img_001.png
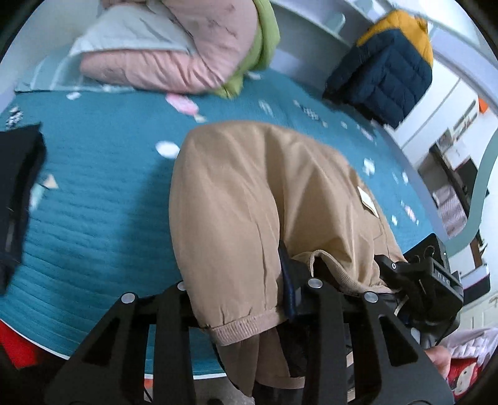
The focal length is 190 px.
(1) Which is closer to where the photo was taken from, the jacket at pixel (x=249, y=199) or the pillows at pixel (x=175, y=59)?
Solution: the jacket
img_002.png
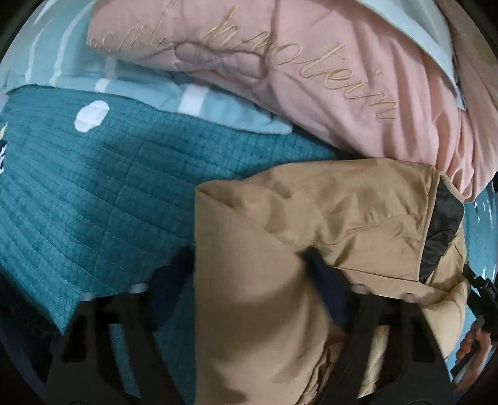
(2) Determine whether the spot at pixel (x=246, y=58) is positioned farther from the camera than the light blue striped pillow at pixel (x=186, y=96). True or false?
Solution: false
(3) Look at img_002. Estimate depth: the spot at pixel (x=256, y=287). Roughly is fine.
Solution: around 8cm
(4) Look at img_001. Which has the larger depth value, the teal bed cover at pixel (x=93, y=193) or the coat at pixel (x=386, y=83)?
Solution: the coat
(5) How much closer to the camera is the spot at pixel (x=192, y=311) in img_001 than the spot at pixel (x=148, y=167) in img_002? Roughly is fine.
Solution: 4cm
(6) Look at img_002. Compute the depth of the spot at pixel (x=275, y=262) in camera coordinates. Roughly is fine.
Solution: around 9cm
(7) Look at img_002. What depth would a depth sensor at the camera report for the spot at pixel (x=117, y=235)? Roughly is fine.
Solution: around 9cm
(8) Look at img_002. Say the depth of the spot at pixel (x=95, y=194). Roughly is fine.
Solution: around 10cm
